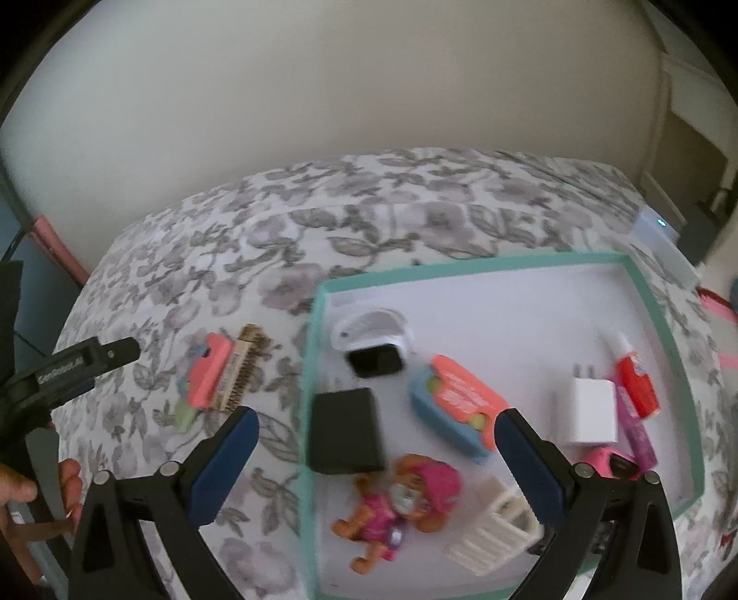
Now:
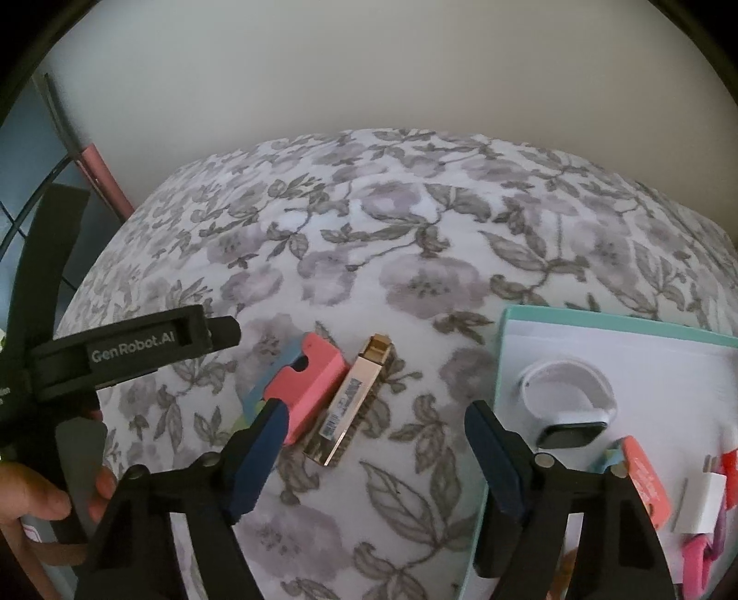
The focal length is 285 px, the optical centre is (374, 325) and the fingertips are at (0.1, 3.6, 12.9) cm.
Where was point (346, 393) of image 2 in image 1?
[231, 363]
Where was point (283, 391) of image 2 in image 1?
[197, 373]
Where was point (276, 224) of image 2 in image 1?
[194, 267]
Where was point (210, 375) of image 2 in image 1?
[160, 380]
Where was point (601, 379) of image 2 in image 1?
[397, 316]
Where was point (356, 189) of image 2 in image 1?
[247, 227]
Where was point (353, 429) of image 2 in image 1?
[241, 388]
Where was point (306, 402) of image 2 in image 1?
[209, 376]
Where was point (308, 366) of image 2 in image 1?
[210, 353]
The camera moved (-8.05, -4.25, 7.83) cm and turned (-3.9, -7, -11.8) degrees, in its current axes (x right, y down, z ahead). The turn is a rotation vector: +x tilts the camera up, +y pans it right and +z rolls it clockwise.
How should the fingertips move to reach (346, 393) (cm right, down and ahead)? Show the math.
Same point in image 1: (231, 363)
Lens distortion: too large to triangulate
Estimated depth ~ 15.2 cm
Right of the camera = (x - centre x) * depth / focal length = (346 - 374) * 15.2 / 285 = -1.5 cm
Down from the camera = (y - centre y) * depth / focal length = (393 - 325) * 15.2 / 285 = 3.6 cm
Offset = (right, down, depth) - fingertips = (-1.5, 3.6, 15.2) - (0.1, 3.6, 12.9) = (-1.6, 0.0, 2.3) cm
Between the fingers? no
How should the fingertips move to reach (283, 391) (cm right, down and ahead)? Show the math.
Same point in image 1: (197, 373)
Lens distortion: significant, but it mostly cancels in the depth
Corrected for the turn = (197, 373) rotated by (3.9, 7, 11.8) degrees = (239, 320)
Shift in y = 320 - 391 = -71 px
Pixels from centre = 320 - 325 = -5 px
Depth = (focal length * move down - pixels from centre * move ahead) / shift = (285 * (-4.25) - (-5) * 7.83) / (-71) = (-1211.25 - (-39.15)) / (-71) = -1172.1 / (-71) = 16.5 cm
Right of the camera ~ -5.6 cm
Down from the camera ~ 4.0 cm
Offset = (right, down, depth) - fingertips = (-5.6, 4.0, 16.5) - (0.1, 3.6, 12.9) = (-5.7, 0.4, 3.6) cm
Between the fingers? no
